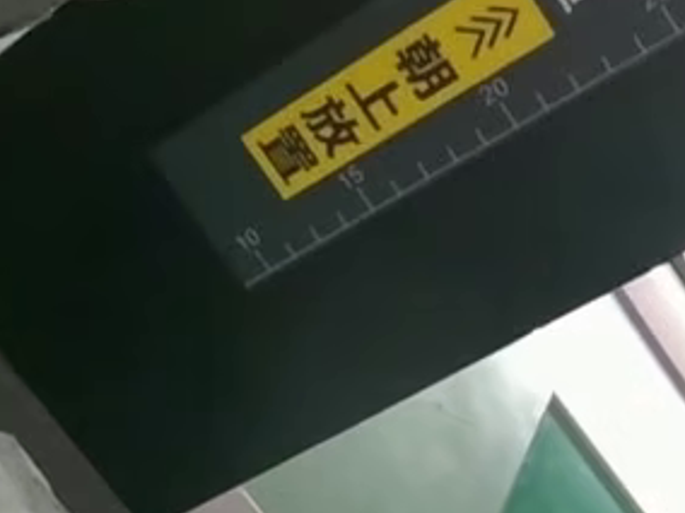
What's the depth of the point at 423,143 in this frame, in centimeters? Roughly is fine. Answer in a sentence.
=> From the lens, the point at 423,143 is about 27cm away.
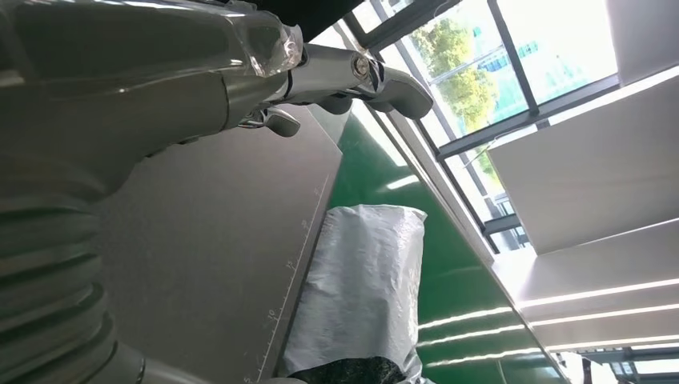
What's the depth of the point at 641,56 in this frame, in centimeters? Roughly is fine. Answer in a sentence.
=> From the lens, the point at 641,56 is about 202cm away.
